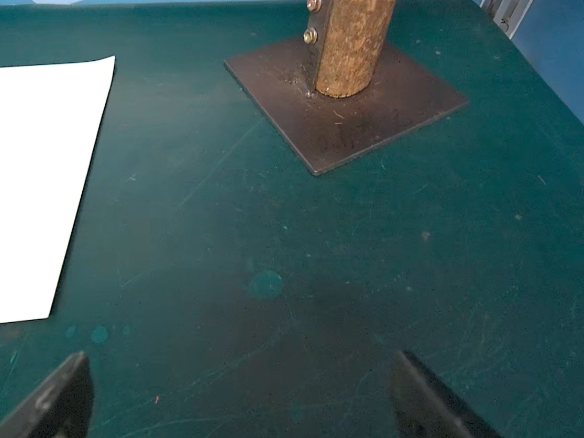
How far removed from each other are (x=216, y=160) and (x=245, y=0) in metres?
0.229

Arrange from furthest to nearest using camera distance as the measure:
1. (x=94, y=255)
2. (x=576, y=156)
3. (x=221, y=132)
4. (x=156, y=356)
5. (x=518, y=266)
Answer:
(x=576, y=156) > (x=221, y=132) > (x=518, y=266) > (x=94, y=255) > (x=156, y=356)

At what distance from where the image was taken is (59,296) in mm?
176

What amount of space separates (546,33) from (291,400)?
0.421 metres

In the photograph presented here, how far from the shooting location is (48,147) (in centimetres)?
22.8

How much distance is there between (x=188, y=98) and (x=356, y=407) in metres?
0.227

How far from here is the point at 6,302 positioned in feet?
0.555

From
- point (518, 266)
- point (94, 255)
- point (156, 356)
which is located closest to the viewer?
point (156, 356)

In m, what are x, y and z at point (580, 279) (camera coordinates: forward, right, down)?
(0.225, 0.153, 0.028)

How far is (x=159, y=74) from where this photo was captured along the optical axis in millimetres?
287

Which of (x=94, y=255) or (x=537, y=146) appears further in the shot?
(x=537, y=146)

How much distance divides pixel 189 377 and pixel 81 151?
0.165m

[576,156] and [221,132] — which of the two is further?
[576,156]

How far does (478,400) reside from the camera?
18.2 centimetres

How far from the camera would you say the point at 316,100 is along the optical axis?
0.280 metres

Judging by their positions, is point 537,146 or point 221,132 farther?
point 537,146

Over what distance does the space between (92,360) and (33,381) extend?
27 mm

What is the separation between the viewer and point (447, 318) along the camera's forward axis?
0.202 meters

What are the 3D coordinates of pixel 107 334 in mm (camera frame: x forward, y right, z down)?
(170, -93, 53)

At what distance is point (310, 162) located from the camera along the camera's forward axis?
244 millimetres

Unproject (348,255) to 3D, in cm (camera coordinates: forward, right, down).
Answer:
(21.4, 3.0, 1.8)

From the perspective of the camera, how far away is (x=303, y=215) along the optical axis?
0.738 feet

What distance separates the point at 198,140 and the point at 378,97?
149 mm
